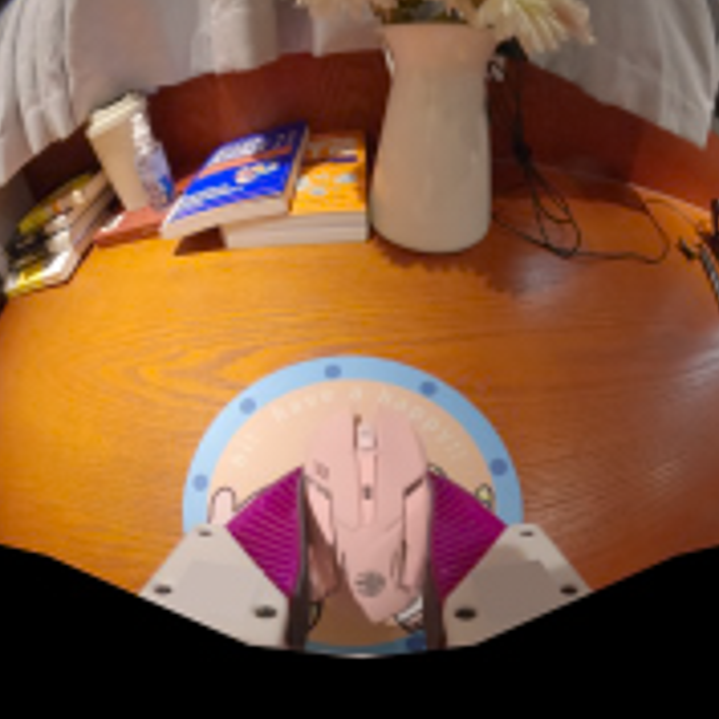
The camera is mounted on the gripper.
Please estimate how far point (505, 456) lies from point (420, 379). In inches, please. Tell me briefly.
Around 3.2 inches.
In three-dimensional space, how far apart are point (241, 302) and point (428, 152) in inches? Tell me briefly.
Close to 8.2 inches.
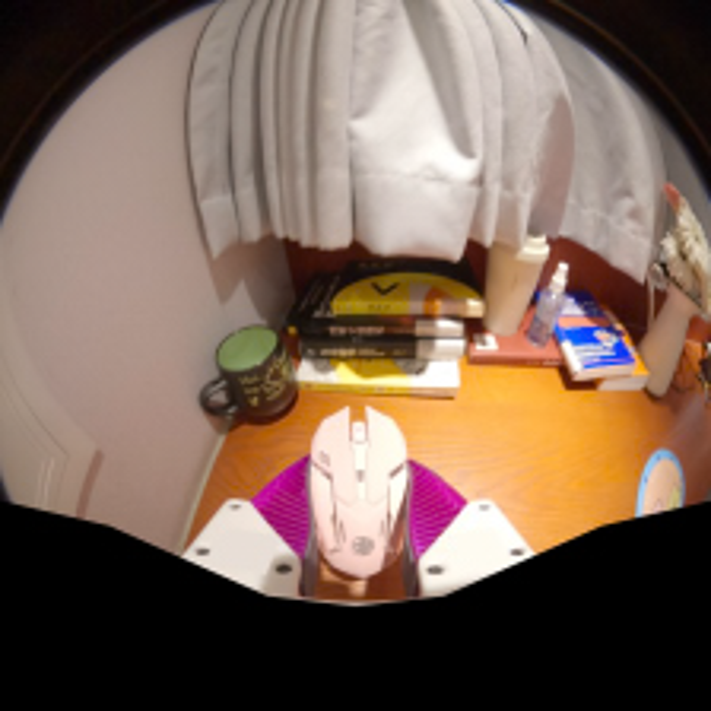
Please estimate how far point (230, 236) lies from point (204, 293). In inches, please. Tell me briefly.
Around 2.9 inches.
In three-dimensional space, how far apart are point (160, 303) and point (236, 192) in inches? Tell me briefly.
Close to 6.2 inches.
